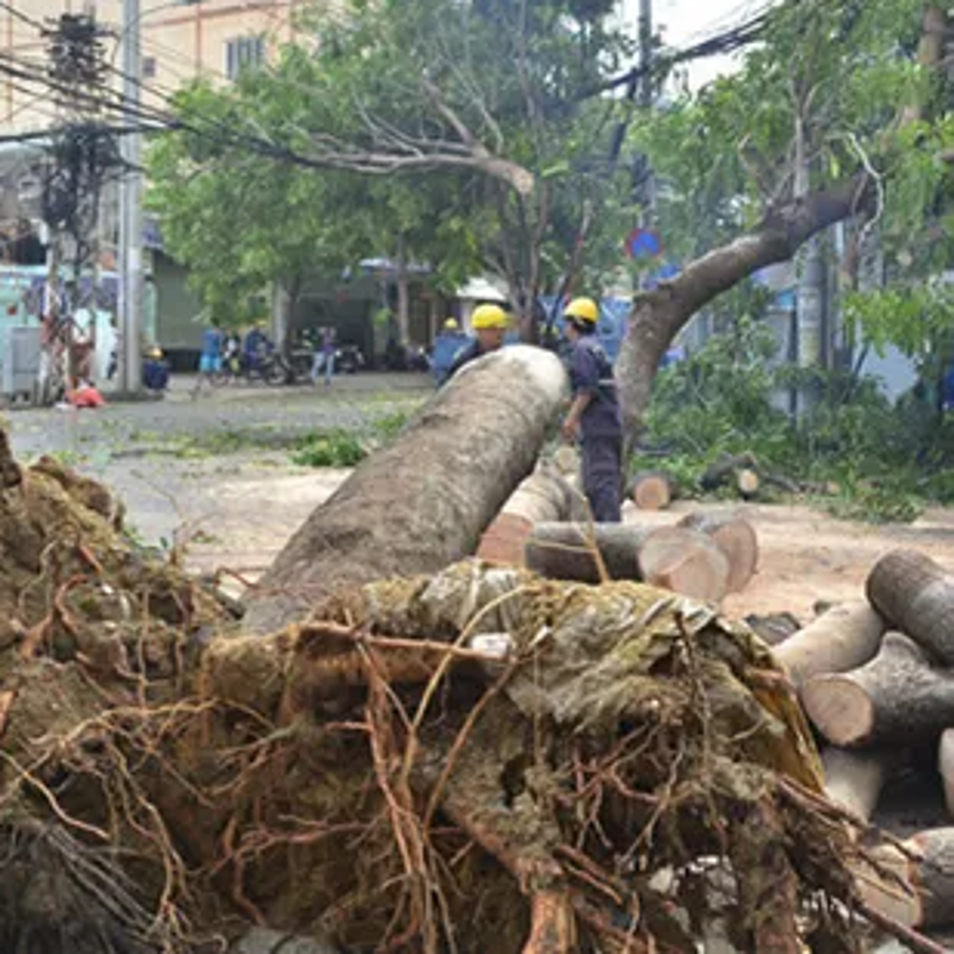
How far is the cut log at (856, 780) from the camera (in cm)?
508.6
